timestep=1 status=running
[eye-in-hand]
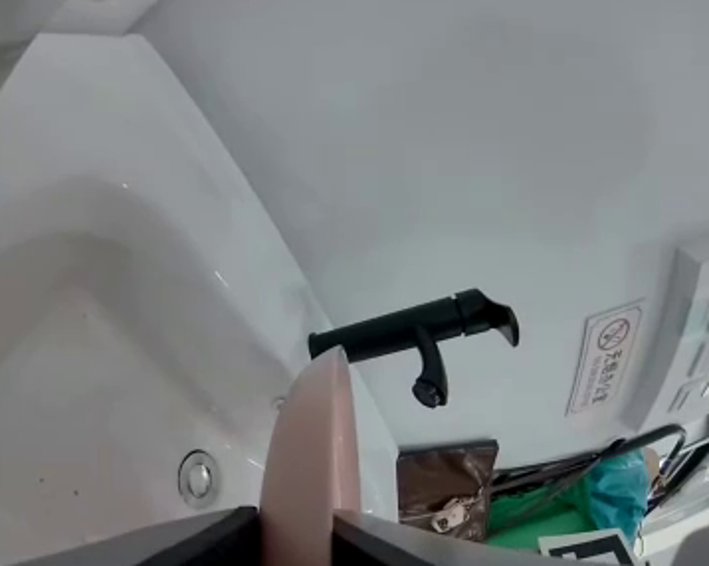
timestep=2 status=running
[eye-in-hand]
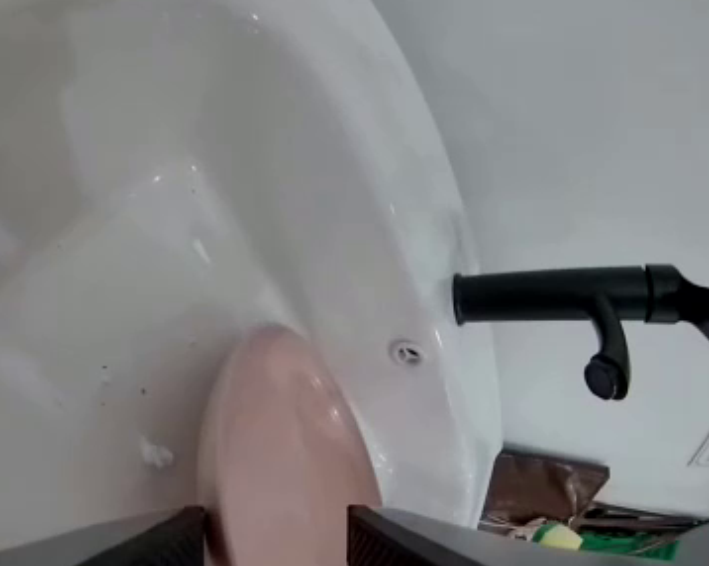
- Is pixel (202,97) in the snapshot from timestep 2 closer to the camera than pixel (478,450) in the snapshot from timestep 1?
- Yep
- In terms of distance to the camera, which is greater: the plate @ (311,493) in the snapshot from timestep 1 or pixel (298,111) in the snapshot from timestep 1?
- Pixel (298,111) in the snapshot from timestep 1
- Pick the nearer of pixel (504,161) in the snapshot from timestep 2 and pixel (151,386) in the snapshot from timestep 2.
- Pixel (151,386) in the snapshot from timestep 2
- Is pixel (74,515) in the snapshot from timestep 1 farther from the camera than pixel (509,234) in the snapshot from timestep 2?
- Nope
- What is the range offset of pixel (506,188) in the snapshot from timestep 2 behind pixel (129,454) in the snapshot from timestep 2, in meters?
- 0.174 m
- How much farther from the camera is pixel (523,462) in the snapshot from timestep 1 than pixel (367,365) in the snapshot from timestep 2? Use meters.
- 0.346 m
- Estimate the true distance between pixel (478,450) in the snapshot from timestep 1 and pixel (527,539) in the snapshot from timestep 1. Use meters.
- 0.327 m
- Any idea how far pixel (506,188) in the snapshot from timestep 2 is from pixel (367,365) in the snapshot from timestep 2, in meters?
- 0.216 m
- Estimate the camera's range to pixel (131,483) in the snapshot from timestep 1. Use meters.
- 0.155 m
